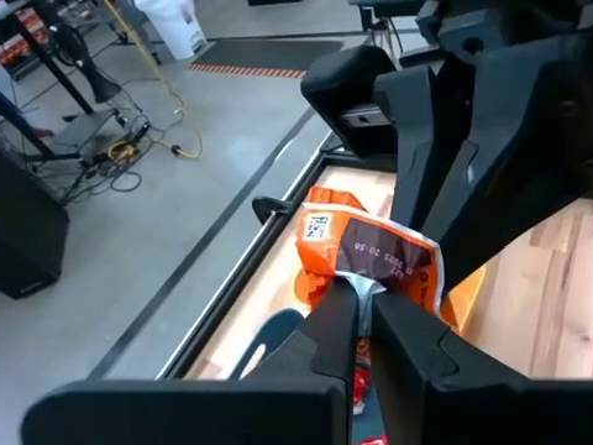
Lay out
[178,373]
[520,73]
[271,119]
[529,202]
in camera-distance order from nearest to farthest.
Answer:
[520,73] → [529,202] → [178,373] → [271,119]

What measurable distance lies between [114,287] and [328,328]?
224.8cm

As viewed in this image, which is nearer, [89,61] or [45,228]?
[45,228]

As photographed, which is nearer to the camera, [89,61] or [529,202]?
[529,202]

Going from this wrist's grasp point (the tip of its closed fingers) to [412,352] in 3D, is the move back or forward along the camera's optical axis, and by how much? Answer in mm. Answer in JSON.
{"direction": "back", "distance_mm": 43}

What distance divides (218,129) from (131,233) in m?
0.95

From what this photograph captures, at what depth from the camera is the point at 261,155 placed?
2.47 metres

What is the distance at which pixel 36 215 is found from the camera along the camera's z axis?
94.26 inches

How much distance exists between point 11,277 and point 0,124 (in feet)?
5.16

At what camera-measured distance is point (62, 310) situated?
6.899 feet

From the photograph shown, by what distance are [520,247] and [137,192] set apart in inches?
99.21

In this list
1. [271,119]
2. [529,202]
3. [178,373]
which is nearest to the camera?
[529,202]

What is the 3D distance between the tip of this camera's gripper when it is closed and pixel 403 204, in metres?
0.04

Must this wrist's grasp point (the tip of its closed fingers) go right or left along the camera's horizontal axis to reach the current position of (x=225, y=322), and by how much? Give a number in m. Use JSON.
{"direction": "left", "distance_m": 0.120}

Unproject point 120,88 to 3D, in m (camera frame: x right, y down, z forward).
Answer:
(-1.574, -1.204, 3.706)

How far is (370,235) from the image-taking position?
0.10 meters

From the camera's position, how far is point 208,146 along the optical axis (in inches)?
108.04

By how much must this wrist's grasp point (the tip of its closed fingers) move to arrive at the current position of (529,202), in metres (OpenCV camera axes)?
(0.058, -0.027, 0.017)

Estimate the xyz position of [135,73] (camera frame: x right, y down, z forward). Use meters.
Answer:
(-1.610, -1.494, 4.131)

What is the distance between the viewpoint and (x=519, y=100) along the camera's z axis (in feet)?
0.34

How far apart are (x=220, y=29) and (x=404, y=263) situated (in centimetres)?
470.2

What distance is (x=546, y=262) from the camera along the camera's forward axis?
1.558 feet

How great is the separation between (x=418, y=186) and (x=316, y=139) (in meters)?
2.30

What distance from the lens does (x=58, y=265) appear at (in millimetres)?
2342

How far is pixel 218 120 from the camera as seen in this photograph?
294.4 centimetres

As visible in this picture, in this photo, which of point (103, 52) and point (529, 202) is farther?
point (103, 52)

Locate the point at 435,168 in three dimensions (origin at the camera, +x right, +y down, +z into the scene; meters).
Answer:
(0.048, -0.018, 0.134)
